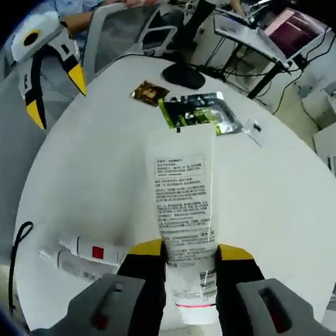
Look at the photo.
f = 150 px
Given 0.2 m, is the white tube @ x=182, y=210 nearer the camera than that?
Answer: Yes.
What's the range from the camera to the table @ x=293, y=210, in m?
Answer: I'd estimate 0.246 m.
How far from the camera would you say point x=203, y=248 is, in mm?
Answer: Its depth is about 89 mm.
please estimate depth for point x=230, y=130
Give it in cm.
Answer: It's about 27.1 cm away.
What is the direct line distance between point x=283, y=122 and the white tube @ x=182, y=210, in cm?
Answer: It comes to 216.8 cm.
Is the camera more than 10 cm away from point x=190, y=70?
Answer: Yes.
